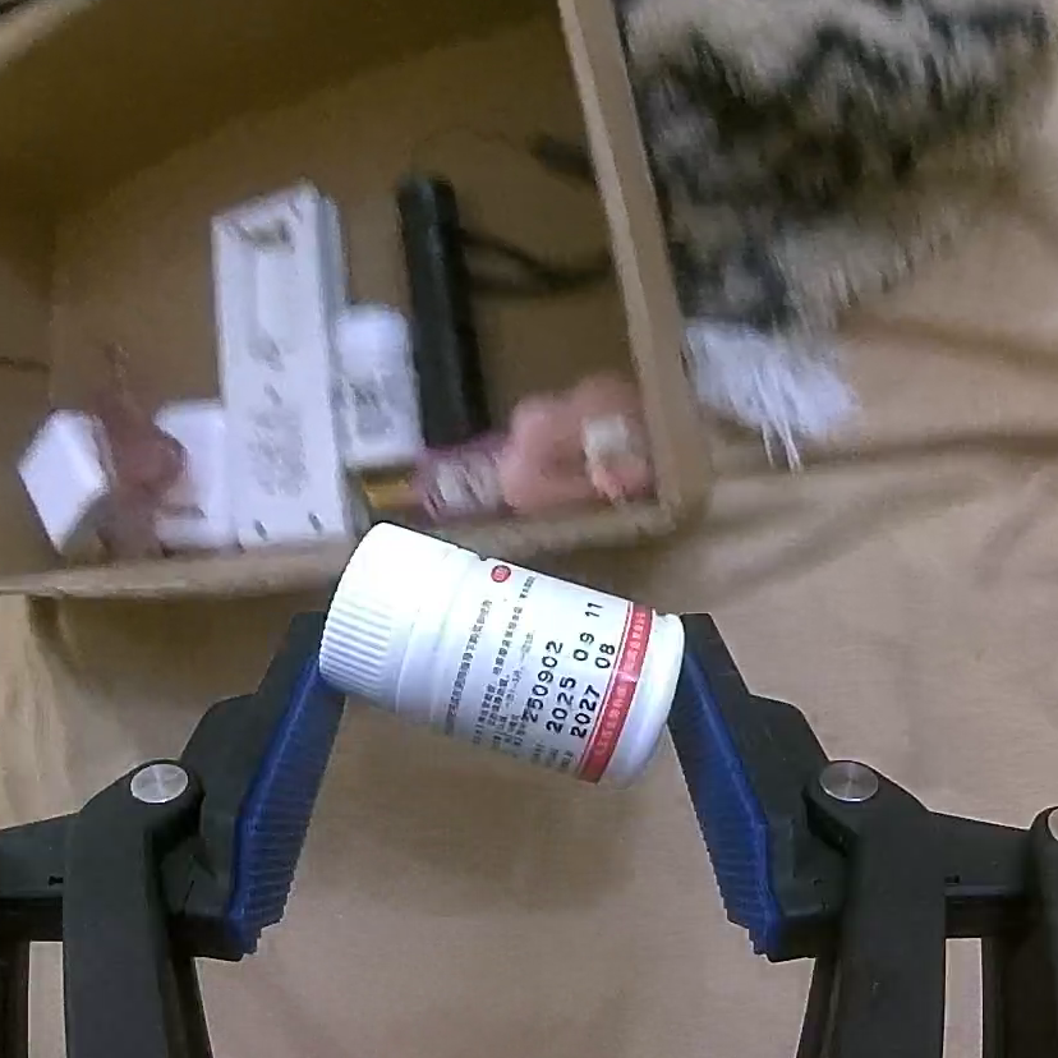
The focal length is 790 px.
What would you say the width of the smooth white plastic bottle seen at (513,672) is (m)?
0.025 m

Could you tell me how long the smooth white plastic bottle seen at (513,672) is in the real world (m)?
0.048 m

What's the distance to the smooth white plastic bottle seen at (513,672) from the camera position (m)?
0.100 m

